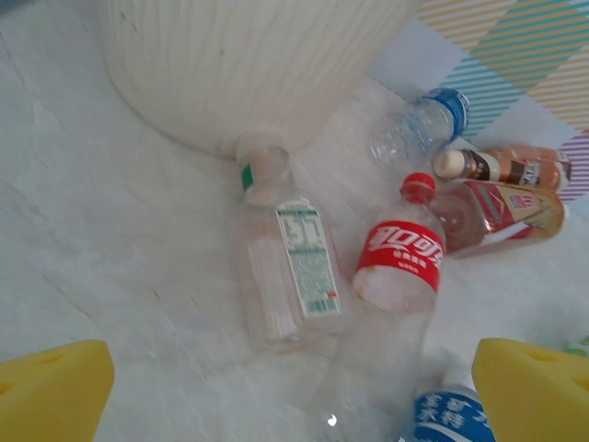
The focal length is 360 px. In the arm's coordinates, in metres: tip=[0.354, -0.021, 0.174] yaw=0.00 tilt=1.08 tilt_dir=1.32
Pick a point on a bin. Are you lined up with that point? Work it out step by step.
Bin: pixel (249, 64)
Spot straight below the gripper: (185, 411)
Error right in the picture: about -0.006 m, ignoring height (the point only appears right of the landing spot because of the viewpoint)
Error up in the picture: about 0.183 m
Picture right, in the arm's axes = (cos(yaw), sin(yaw)) = (cos(0.00), sin(0.00)) = (1.000, 0.000)
Picture up, in the arm's axes = (-sin(yaw), cos(yaw)) = (0.000, 1.000)
Move = error right * picture right + error up * picture up = -0.006 * (1.000, 0.000) + 0.183 * (0.000, 1.000) = (-0.006, 0.183) m
Target = tip + move = (0.354, -0.021) + (-0.006, 0.183) = (0.348, 0.162) m
Length of the move = sqrt((-0.006)^2 + 0.183^2) = 0.183 m
Lined up (within 0.02 m)? 0.183 >= 0.02, so no
